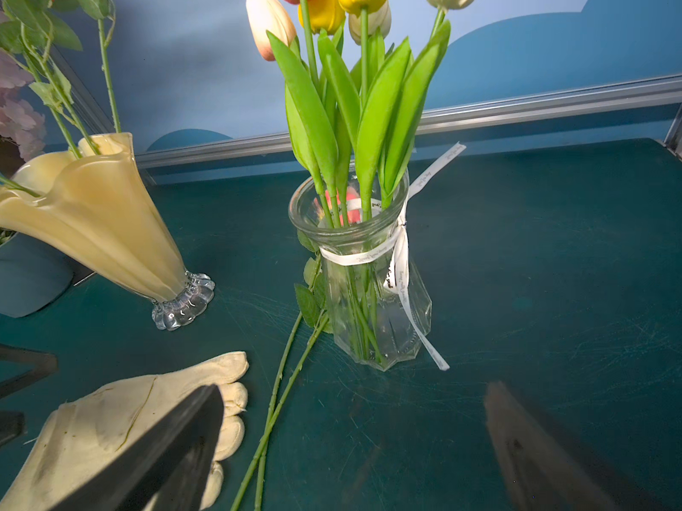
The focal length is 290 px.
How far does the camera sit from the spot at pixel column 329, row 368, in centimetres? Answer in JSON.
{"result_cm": 32.9}
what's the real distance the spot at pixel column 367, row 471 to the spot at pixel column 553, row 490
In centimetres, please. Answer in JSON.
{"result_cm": 23.5}
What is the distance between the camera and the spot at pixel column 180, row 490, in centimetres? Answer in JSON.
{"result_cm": 8.8}
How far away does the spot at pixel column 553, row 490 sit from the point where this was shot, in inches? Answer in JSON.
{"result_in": 2.5}
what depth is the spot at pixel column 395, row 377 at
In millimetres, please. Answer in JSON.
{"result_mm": 305}
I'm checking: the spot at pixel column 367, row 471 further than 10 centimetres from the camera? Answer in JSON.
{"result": true}
